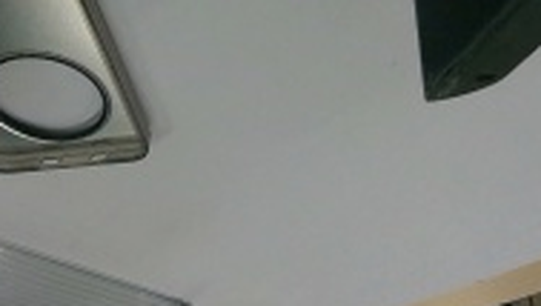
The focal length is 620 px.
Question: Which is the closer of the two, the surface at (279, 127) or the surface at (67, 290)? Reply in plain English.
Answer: The surface at (279, 127), by the look of it.

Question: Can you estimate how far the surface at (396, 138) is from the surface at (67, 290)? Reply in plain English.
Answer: Approximately 22.7 centimeters.

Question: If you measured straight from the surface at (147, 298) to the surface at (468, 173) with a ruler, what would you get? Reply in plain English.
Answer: Around 22.8 centimeters.

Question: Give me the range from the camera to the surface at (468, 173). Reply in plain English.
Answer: 31.5 centimeters, roughly.

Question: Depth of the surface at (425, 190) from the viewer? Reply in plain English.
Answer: Depth: 32.8 centimeters.

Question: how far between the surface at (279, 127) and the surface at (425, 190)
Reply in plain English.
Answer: Roughly 9.4 centimeters.

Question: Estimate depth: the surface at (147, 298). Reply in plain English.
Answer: It's 42.1 centimeters away.

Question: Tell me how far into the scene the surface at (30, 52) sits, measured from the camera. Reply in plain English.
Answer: Close to 24.0 centimeters.

